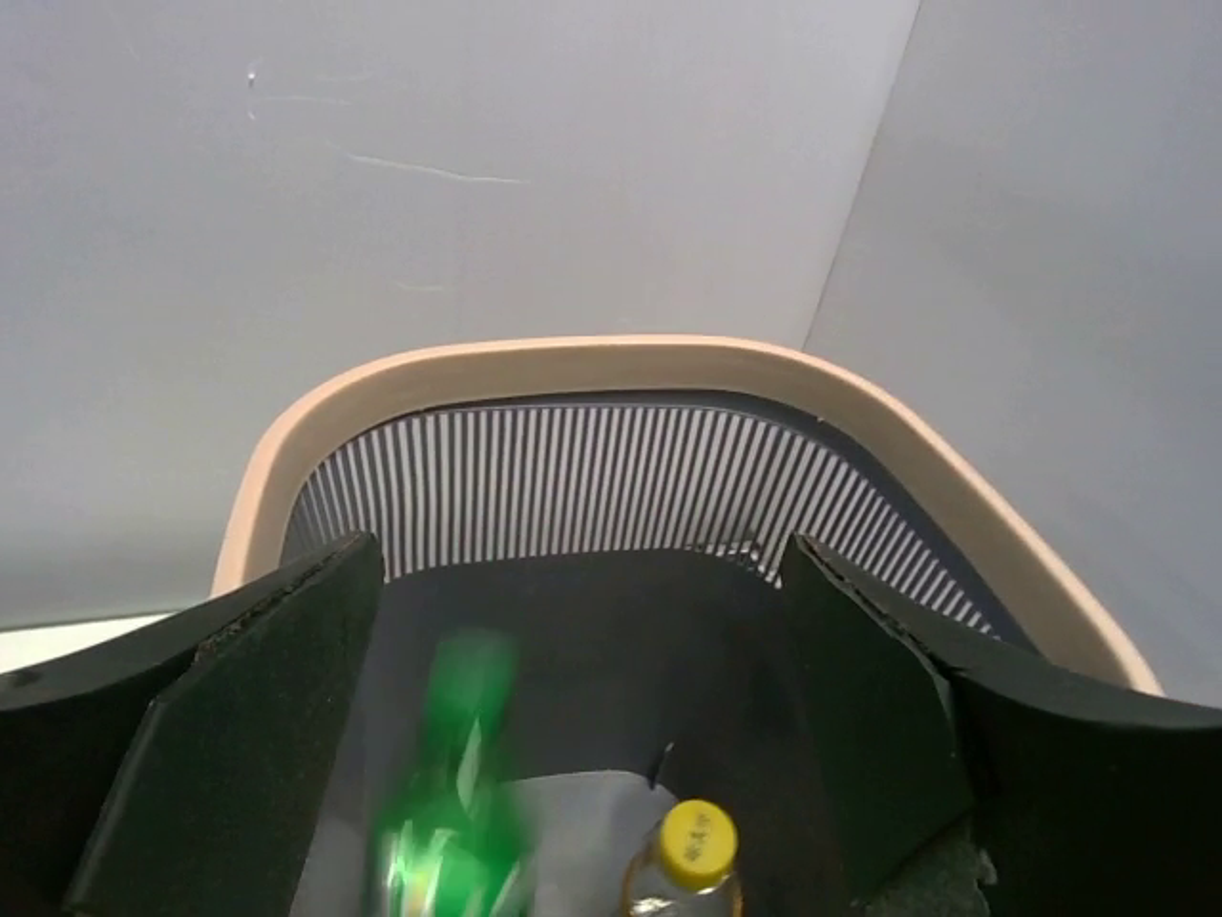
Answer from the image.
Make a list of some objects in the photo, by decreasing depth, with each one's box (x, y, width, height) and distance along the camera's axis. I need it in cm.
beige basket: [214, 336, 945, 357]; 35.4 cm
bottle with yellow cap: [621, 800, 122, 117]; 32.4 cm

